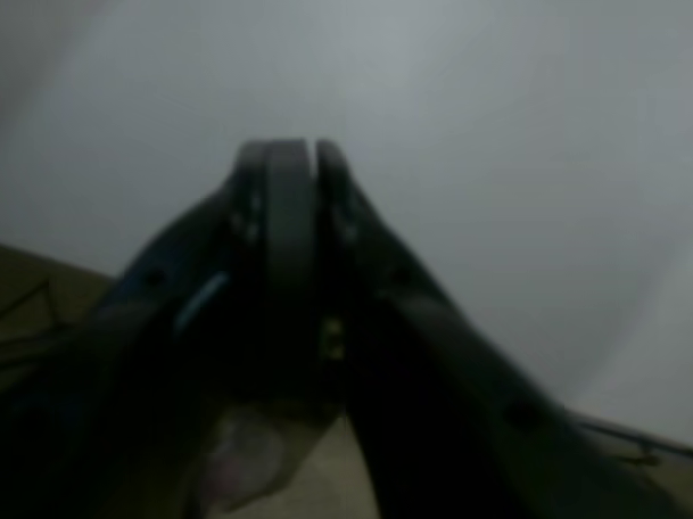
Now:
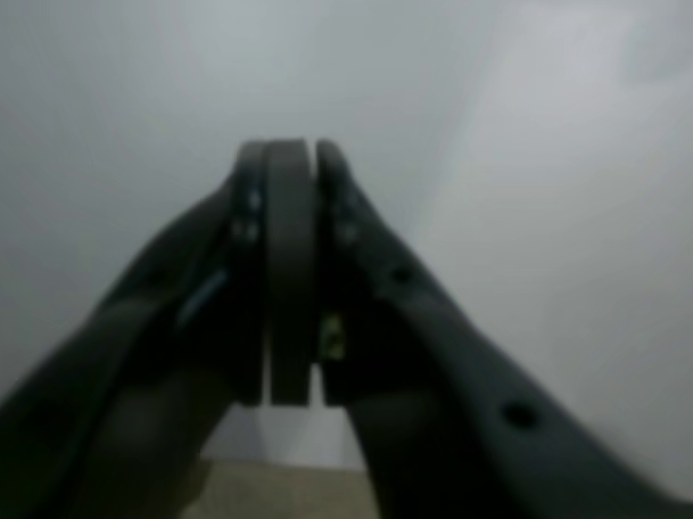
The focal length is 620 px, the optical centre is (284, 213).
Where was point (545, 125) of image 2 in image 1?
out of view
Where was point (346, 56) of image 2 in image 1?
out of view
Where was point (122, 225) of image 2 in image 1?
[457, 179]
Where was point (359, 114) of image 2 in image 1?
out of view
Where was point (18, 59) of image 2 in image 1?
[388, 25]
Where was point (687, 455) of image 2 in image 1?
out of view
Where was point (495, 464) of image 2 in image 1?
on the gripper
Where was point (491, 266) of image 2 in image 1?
out of view
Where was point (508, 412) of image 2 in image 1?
on the gripper
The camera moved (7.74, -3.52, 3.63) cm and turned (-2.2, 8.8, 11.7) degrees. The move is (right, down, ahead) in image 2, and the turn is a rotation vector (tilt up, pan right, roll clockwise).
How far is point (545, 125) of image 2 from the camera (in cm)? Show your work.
Match in image 1: out of view, so can't triangulate
Depth by eye ≈ 18.1 cm
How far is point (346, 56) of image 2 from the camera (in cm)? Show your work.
Match in image 1: out of view, so can't triangulate
Depth by eye ≈ 19.2 cm
